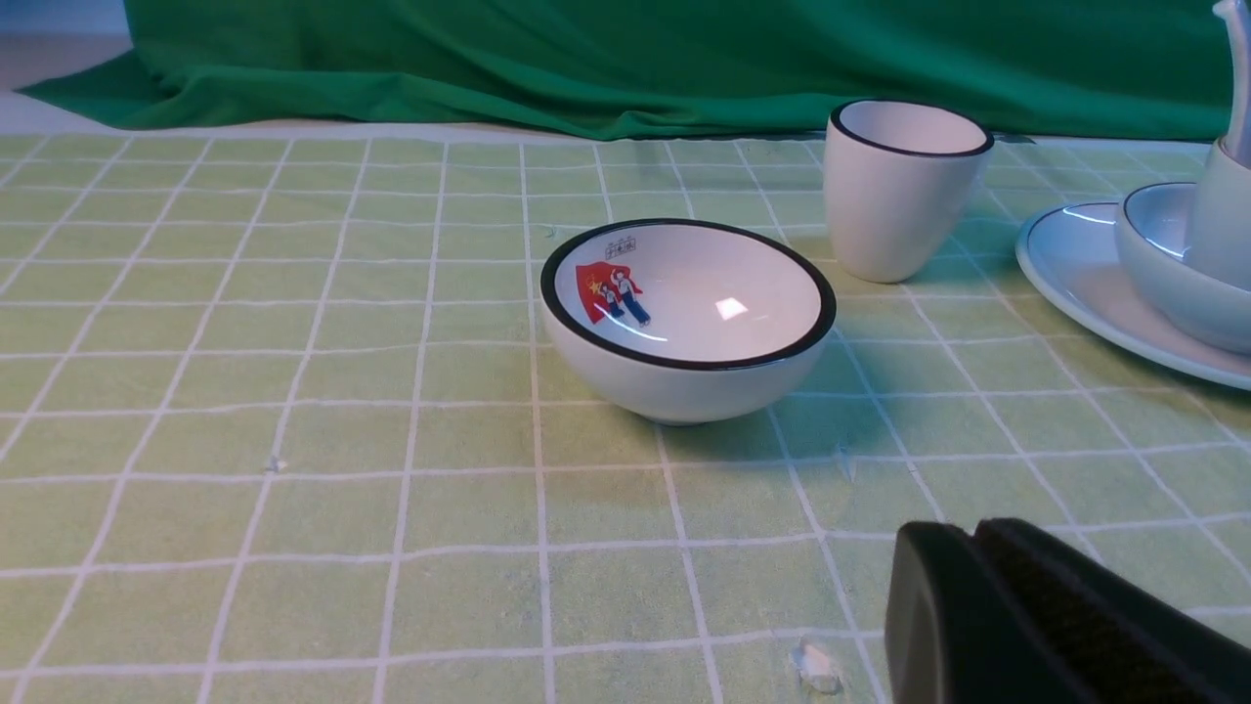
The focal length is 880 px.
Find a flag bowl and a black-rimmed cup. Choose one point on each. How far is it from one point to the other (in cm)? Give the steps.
Flag bowl: pixel (686, 319), depth ≈ 39.3 cm
Black-rimmed cup: pixel (904, 192), depth ≈ 41.8 cm
Gap in the image plane ≈ 12.1 cm
Depth gap = 41.8 − 39.3 = 2.5 cm
Distance = √(gap in the image plane² + depth gap²) = √(12.1² + 2.5²) = 12.4 cm
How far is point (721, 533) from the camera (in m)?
0.313
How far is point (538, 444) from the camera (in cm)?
34.8
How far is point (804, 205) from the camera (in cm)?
54.4
